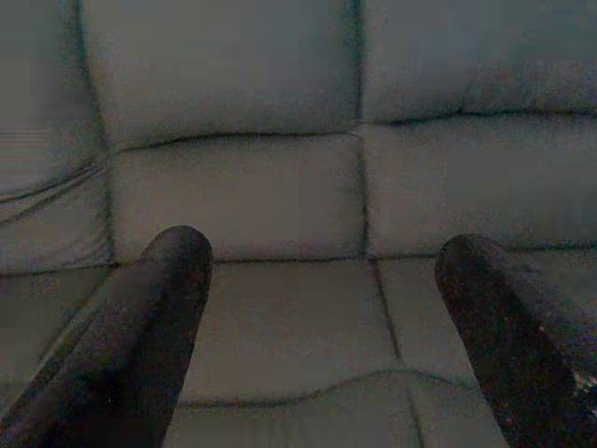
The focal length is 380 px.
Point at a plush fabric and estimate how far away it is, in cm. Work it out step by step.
Location: (268, 198)
Endpoints: (112, 200), (361, 196)
Size in pixels = sqrt((361 - 112)**2 + (200 - 196)**2) = 249 px
Actual size ~ 52.7 cm
Distance from the camera = focal length * actual size / size in pixels = 380 * 52.7 / 249 = 80.4 cm
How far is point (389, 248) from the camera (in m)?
0.791
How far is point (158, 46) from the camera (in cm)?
68.1
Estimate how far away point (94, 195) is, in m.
0.796
